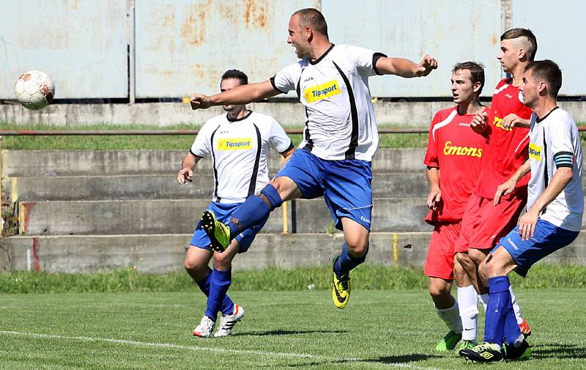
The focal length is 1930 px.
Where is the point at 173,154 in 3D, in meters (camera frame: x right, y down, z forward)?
(-2.46, -0.62, 39.59)

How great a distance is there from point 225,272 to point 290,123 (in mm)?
25949

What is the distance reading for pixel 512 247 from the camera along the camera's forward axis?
43.2ft

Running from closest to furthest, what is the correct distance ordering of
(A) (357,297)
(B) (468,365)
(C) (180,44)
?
(B) (468,365) < (A) (357,297) < (C) (180,44)

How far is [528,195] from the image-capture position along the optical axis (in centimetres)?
1334

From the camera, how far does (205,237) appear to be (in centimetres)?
1891

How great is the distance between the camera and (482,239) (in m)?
14.6

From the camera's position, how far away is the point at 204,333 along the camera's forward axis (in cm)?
1773

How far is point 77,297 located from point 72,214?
19.6 feet

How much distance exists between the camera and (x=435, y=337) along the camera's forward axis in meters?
17.6

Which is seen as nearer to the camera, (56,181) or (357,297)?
(357,297)

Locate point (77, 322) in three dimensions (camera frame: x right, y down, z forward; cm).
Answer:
(-228, 145, 2036)

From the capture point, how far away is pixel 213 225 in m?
13.5

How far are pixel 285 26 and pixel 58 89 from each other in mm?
5580

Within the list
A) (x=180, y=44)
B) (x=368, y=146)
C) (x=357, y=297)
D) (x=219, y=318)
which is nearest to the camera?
(x=368, y=146)

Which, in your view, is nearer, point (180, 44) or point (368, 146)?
point (368, 146)

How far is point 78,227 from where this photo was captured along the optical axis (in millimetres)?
35562

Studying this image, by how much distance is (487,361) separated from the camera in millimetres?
12773

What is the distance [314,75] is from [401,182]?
2266cm

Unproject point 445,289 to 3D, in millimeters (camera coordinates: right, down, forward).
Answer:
(1254, 860, 15828)

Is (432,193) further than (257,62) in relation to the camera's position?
No

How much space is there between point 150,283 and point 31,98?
359 inches

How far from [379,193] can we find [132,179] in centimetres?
485
